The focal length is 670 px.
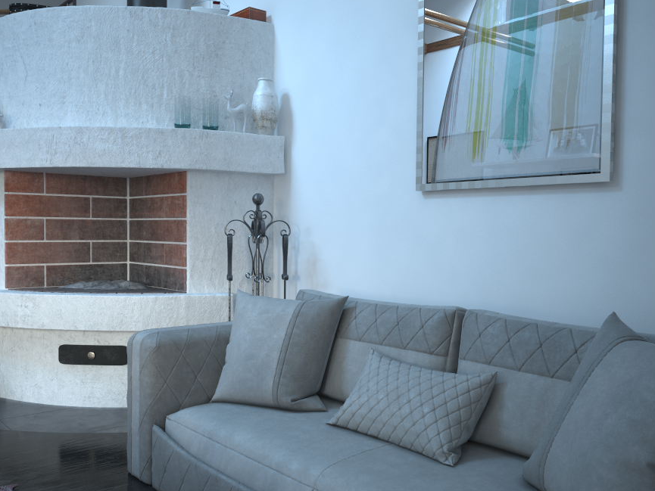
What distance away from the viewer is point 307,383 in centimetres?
258

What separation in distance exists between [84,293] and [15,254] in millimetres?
569

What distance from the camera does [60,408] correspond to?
3.84 m

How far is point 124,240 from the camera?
14.7 feet

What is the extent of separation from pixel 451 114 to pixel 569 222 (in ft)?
2.48

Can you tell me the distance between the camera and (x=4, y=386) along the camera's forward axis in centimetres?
405

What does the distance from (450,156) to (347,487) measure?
1.70m

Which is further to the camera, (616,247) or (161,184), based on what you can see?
(161,184)

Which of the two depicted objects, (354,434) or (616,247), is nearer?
(354,434)

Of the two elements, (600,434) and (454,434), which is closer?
(600,434)

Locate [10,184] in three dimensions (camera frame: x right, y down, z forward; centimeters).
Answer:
(-189, -37, 401)

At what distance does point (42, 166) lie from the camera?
3756mm

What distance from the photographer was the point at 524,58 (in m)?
2.78

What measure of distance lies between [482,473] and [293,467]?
1.87 ft

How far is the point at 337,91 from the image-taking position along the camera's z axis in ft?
12.2

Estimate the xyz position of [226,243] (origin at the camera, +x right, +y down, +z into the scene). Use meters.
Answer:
(-0.61, -0.01, 4.01)

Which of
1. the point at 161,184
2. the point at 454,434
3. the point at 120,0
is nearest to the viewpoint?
the point at 454,434

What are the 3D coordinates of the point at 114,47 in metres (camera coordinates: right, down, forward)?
(-1.22, -1.13, 3.85)

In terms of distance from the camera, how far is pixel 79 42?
386cm

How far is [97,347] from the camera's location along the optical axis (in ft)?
12.6

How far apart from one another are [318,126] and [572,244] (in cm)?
171

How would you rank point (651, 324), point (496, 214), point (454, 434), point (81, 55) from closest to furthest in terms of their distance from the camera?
point (454, 434)
point (651, 324)
point (496, 214)
point (81, 55)

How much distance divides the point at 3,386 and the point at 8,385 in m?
0.05
